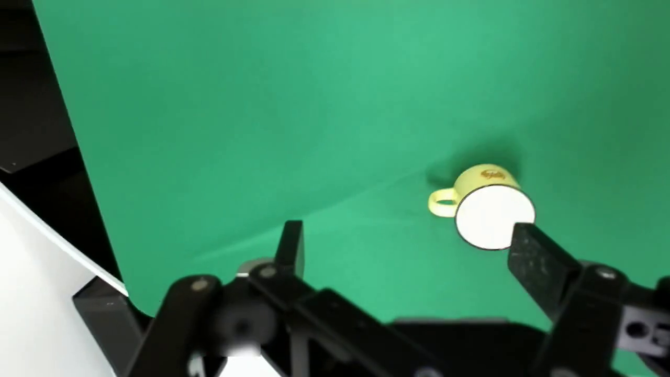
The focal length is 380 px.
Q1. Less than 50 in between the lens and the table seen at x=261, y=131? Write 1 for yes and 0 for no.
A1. 1

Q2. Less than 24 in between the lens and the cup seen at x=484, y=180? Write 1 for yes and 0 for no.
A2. 1

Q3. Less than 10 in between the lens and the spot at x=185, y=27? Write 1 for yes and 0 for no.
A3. 0

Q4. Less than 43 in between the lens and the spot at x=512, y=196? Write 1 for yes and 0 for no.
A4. 1

